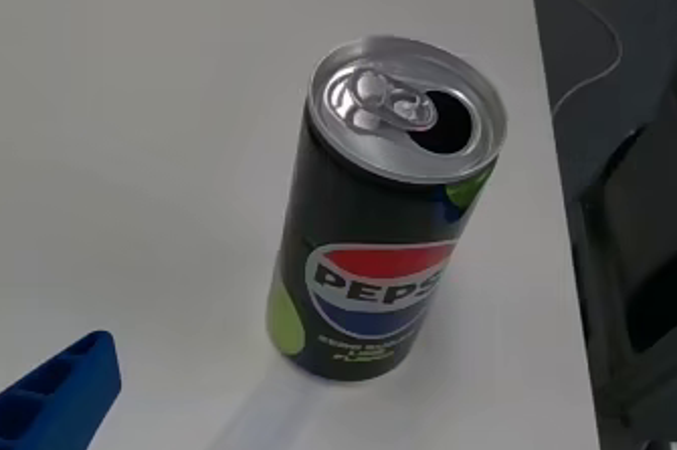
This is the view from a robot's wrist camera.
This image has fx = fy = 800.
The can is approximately 46 mm in width.
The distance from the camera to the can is 188 mm.
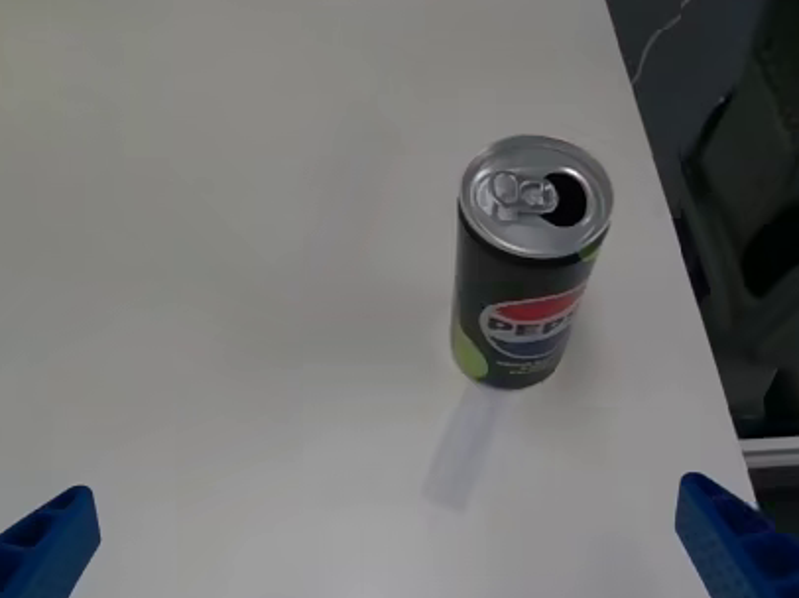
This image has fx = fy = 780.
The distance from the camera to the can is 253 mm.
